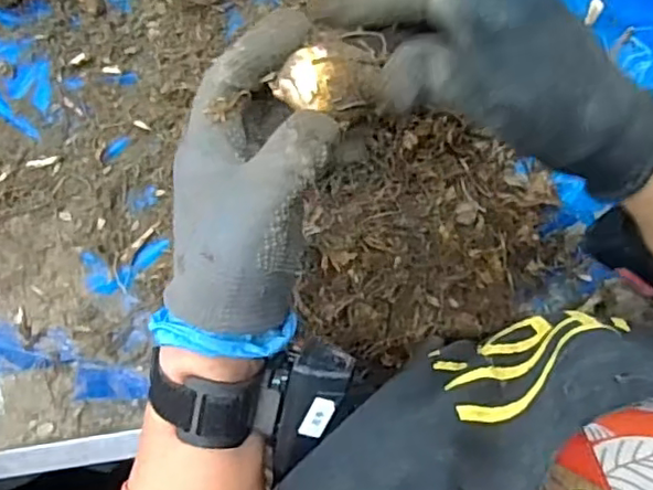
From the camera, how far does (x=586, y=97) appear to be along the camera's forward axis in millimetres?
268

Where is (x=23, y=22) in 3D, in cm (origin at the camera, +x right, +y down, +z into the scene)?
(-23.7, -17.4, 50.4)

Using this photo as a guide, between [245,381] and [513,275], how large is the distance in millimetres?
232

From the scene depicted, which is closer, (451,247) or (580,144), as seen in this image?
(580,144)

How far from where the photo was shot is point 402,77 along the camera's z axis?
0.830ft

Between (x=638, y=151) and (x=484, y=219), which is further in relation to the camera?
(x=484, y=219)

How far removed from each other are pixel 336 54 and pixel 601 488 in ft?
0.642

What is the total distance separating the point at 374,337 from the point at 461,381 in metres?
0.158

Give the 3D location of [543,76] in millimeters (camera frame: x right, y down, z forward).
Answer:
(89, -69, 268)

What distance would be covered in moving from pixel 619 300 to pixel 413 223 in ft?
0.534

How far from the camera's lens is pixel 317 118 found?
27.7 cm

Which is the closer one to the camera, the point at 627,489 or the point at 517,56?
the point at 627,489

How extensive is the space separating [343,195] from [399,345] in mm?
112

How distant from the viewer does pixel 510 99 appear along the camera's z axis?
0.885 ft

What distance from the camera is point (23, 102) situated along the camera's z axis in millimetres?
505

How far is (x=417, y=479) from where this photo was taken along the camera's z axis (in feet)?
0.810

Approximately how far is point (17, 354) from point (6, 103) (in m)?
0.196

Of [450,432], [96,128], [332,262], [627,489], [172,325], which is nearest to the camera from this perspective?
[627,489]

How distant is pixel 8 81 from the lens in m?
0.505

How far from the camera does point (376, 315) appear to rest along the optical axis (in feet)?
1.487

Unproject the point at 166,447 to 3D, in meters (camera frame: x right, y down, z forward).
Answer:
(-0.079, 0.099, 0.325)

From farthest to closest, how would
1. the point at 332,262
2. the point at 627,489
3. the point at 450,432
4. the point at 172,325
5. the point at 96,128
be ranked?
the point at 96,128, the point at 332,262, the point at 172,325, the point at 450,432, the point at 627,489

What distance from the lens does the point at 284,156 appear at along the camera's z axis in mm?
283
